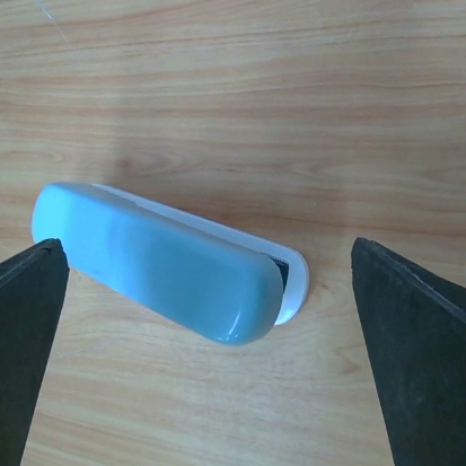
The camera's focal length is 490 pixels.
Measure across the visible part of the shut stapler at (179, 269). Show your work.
True size ≈ 10.5 cm
Edges: (33, 218), (297, 310)
Apparent size = √((297 − 33)² + (310 − 218)²) = 280 px
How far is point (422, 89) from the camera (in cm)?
17.0
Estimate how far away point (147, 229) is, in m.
0.154
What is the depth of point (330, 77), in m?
0.183
